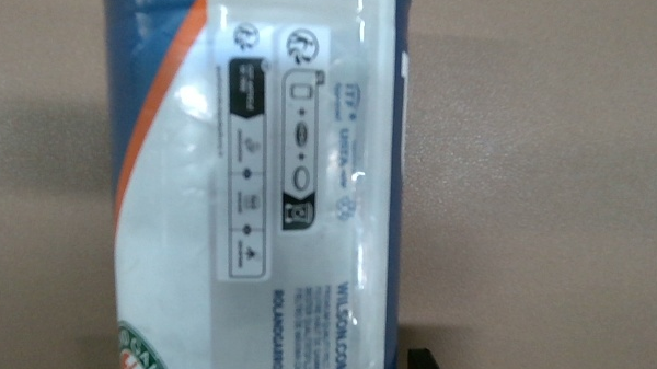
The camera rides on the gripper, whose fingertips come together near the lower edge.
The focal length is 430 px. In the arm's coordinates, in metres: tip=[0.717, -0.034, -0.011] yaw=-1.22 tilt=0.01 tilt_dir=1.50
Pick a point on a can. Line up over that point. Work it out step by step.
Can: at (257, 215)
Going straight down, the gripper lands at: (286, 358)
Error right in the image: about 0.001 m
Error up in the image: about 0.068 m
Image right, in the arm's axes = (cos(yaw), sin(yaw)) = (cos(-1.22), sin(-1.22)) = (0.344, -0.939)
Image up, in the arm's axes = (-sin(yaw), cos(yaw)) = (0.939, 0.344)
Move = error right * image right + error up * image up = 0.001 * (0.344, -0.939) + 0.068 * (0.939, 0.344) = (0.064, 0.022) m
New position = tip + move = (0.717, -0.034) + (0.064, 0.022) = (0.781, -0.012) m
Distance to move = sqrt(0.064^2 + 0.022^2) = 0.068 m
Already lined up (within 0.02 m)? 0.068 >= 0.02, so no
